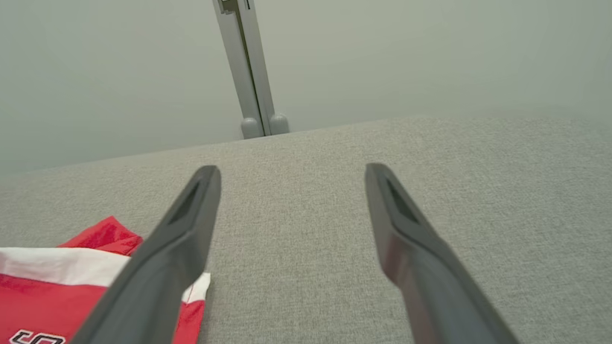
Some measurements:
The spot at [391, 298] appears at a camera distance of 25 cm.
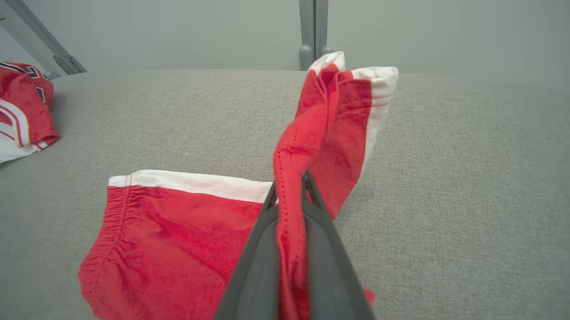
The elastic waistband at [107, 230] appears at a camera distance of 20 cm.
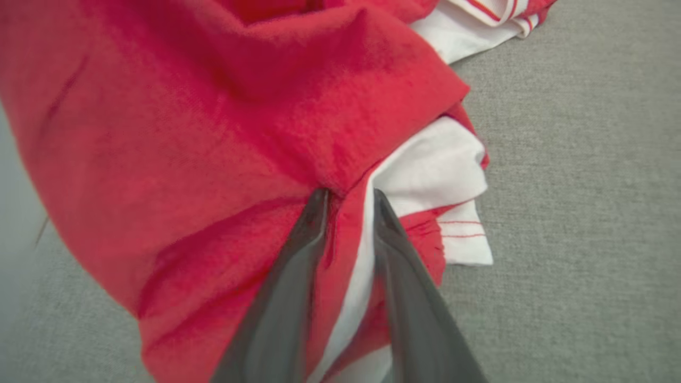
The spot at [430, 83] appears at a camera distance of 10 cm.
